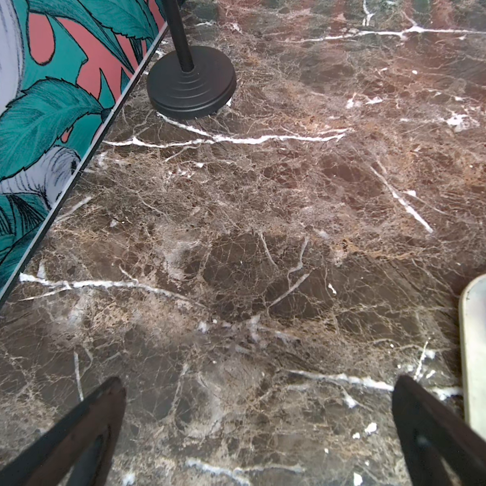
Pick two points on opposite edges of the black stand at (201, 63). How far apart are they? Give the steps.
Real size ≈ 9.6 cm
Opposite edges: (163, 56), (235, 71)
Size in pixels = √((235 - 163)² + (71 - 56)²) = 74 px
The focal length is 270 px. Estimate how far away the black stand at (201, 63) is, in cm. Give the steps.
Depth = focal length · real size / size in pixels = 270 · 9.6 / 74 = 35.0 cm
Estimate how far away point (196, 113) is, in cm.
32.8
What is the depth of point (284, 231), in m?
0.264
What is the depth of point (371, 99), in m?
0.329
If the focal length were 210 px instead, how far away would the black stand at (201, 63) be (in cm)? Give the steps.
Depth = focal length · real size / size in pixels = 210 · 9.6 / 74 = 27.2 cm
